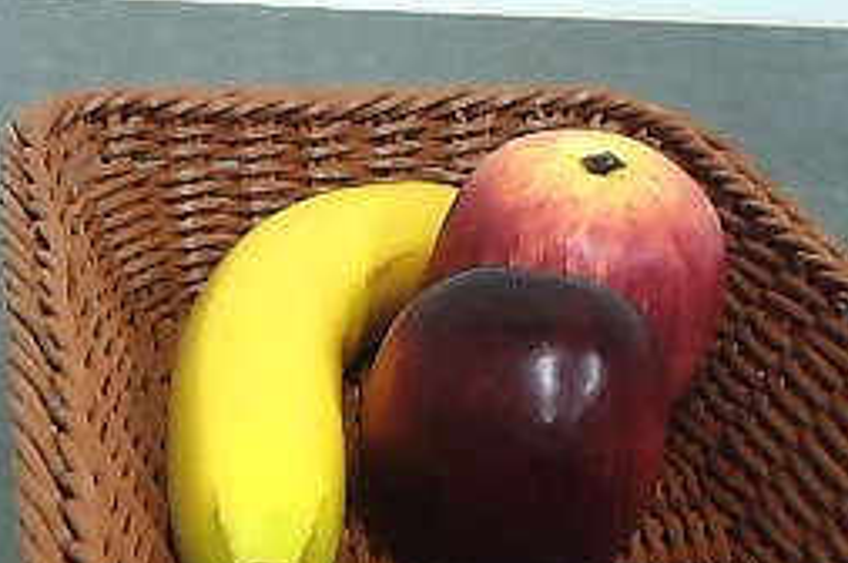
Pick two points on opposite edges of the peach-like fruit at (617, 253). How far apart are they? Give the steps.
Real size ≈ 6.4 cm
Edge pixels: (473, 173), (719, 309)
Size in pixels = √((719 − 473)² + (309 − 173)²) = 281 px
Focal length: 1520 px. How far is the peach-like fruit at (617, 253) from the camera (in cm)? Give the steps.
Distance = focal length × real size / size in pixels = 1520 × 6.4 / 281 = 34.6 cm
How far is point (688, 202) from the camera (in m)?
0.351
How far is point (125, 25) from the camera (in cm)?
67.0
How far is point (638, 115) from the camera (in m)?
0.427
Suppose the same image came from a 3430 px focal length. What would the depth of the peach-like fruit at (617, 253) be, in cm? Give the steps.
Distance = focal length × real size / size in pixels = 3430 × 6.4 / 281 = 78.1 cm
